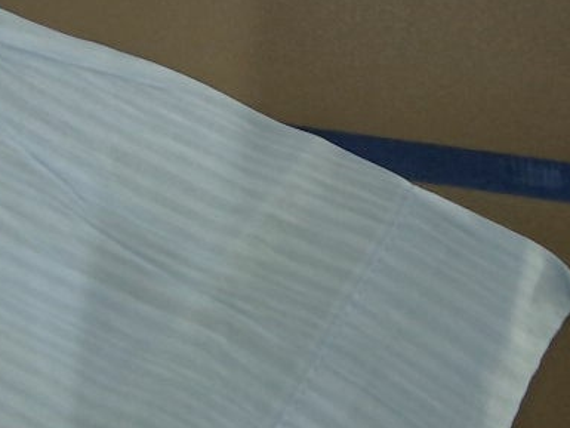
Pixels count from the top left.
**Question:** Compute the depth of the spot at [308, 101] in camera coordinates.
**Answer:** Roughly 17.5 centimetres from the viewpoint.

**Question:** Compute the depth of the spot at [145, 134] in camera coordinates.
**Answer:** Roughly 17.8 centimetres from the viewpoint.

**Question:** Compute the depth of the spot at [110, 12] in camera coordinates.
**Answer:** Roughly 18.1 centimetres from the viewpoint.

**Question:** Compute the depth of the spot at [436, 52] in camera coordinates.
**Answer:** Roughly 17.2 centimetres from the viewpoint.

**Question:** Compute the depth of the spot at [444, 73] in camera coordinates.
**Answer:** Roughly 17.1 centimetres from the viewpoint.

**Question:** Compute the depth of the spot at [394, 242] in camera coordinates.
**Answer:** Roughly 17.1 centimetres from the viewpoint.

